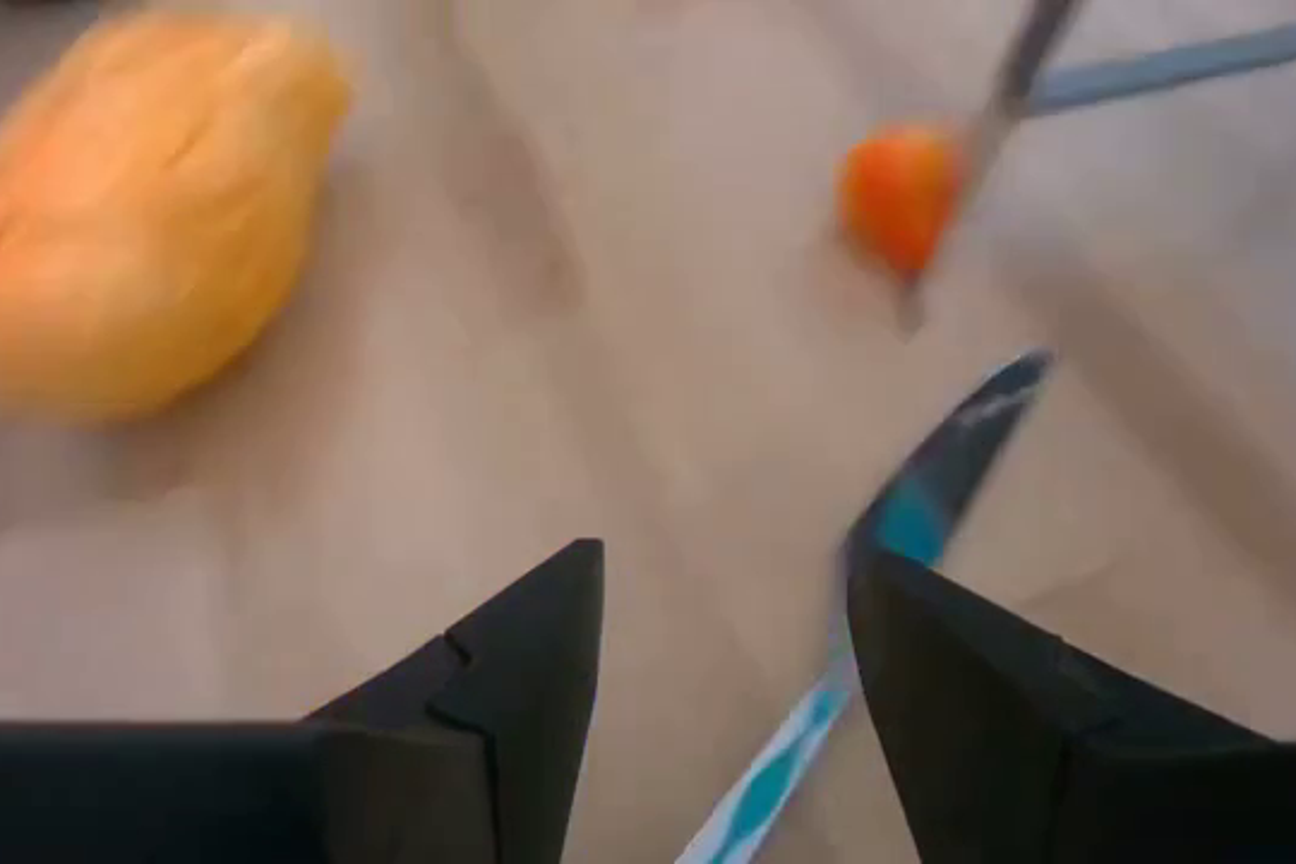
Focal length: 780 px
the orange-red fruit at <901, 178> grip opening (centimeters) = 3.0
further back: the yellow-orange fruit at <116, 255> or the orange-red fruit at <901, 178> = orange-red fruit
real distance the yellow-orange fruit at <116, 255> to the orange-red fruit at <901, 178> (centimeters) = 16.7
